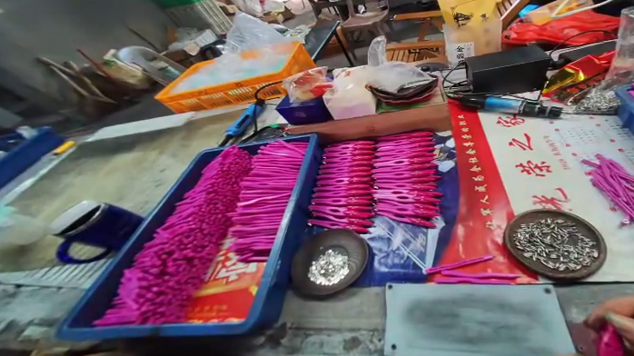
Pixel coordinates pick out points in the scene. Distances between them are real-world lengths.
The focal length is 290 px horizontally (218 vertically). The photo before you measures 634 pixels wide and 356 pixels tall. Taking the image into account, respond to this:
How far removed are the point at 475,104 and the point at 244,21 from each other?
97.7cm

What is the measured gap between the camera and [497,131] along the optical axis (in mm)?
491

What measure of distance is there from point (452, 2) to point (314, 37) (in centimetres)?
133.8

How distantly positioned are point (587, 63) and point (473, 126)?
29.0 centimetres

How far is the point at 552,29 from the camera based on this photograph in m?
0.56

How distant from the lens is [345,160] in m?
0.58

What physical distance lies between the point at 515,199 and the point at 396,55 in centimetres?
143.9

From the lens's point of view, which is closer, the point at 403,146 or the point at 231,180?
the point at 403,146

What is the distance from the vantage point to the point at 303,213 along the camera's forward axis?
1.743 ft

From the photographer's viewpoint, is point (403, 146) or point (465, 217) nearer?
point (465, 217)

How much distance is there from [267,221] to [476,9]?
0.84m

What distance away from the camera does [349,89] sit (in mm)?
506

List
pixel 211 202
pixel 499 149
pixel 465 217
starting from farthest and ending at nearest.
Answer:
pixel 211 202 → pixel 499 149 → pixel 465 217

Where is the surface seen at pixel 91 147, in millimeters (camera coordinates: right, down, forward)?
(-790, -166, 1289)

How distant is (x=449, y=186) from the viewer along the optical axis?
0.46m

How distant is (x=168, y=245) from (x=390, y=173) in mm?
371

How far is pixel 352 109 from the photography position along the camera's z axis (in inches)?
21.50

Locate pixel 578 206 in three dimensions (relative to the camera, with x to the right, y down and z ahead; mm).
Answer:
(373, 60, 345)

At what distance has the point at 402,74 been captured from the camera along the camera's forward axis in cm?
48.9

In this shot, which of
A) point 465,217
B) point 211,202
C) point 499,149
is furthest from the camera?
point 211,202

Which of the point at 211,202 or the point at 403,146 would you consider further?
the point at 211,202

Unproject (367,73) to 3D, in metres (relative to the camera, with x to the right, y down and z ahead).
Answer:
(0.098, -0.276, 0.533)

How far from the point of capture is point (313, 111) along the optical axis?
56.9 centimetres
